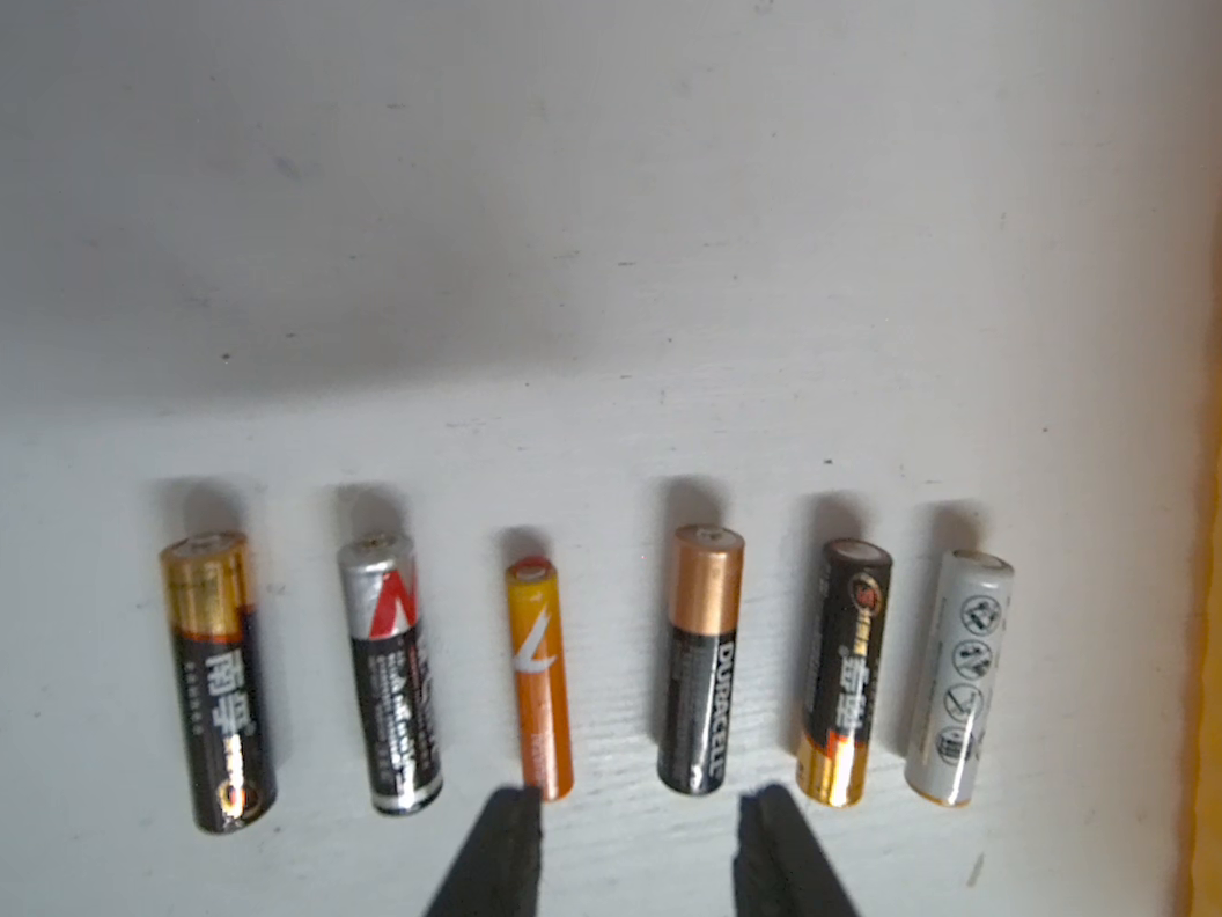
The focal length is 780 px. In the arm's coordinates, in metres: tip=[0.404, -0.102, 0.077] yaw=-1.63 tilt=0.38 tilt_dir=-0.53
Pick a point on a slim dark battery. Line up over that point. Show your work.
Slim dark battery: pixel (205, 566)
Going straight down, the gripper lands at: (592, 602)
Offset right in the image ≈ -0.067 m
Offset up in the image ≈ 0.015 m
Image right, in the arm's axes = (cos(yaw), sin(yaw)) = (cos(-1.63), sin(-1.63)) = (-0.059, -0.998)
Image up, in the arm's axes = (-sin(yaw), cos(yaw)) = (0.998, -0.059)
Move = offset right × image right + offset up × image up = -0.067 × (-0.059, -0.998) + 0.015 × (0.998, -0.059) = (0.019, 0.066) m
Target = tip + move = (0.404, -0.102) + (0.019, 0.066) = (0.423, -0.036) m
Distance to move = √(0.019² + 0.066²) = 0.069 m
Lined up before moving (within 0.02 m)? 0.069 ≥ 0.02, so no
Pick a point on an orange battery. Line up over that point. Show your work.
Orange battery: pixel (536, 604)
Going straight down, the gripper lands at: (592, 602)
Offset right in the image ≈ -0.011 m
Offset up in the image ≈ 0.004 m
Image right, in the arm's axes = (cos(yaw), sin(yaw)) = (cos(-1.63), sin(-1.63)) = (-0.059, -0.998)
Image up, in the arm's axes = (-sin(yaw), cos(yaw)) = (0.998, -0.059)
Move = offset right × image right + offset up × image up = -0.011 × (-0.059, -0.998) + 0.004 × (0.998, -0.059) = (0.005, 0.011) m
Target = tip + move = (0.404, -0.102) + (0.005, 0.011) = (0.409, -0.091) m
Distance to move = √(0.005² + 0.011²) = 0.012 m
Lined up before moving (within 0.02 m)? 0.012 < 0.02, so yes
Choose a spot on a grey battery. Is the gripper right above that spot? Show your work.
Grey battery: pixel (976, 576)
Going straight down, the gripper lands at: (592, 602)
Offset right in the image ≈ 0.076 m
Offset up in the image ≈ 0.004 m
Image right, in the arm's axes = (cos(yaw), sin(yaw)) = (cos(-1.63), sin(-1.63)) = (-0.059, -0.998)
Image up, in the arm's axes = (-sin(yaw), cos(yaw)) = (0.998, -0.059)
Move = offset right × image right + offset up × image up = 0.076 × (-0.059, -0.998) + 0.004 × (0.998, -0.059) = (0.000, -0.076) m
Target = tip + move = (0.404, -0.102) + (0.000, -0.076) = (0.404, -0.178) m
Distance to move = √(0.000² + (-0.076)²) = 0.076 m
Lined up (within 0.02 m)? 0.076 ≥ 0.02, so no
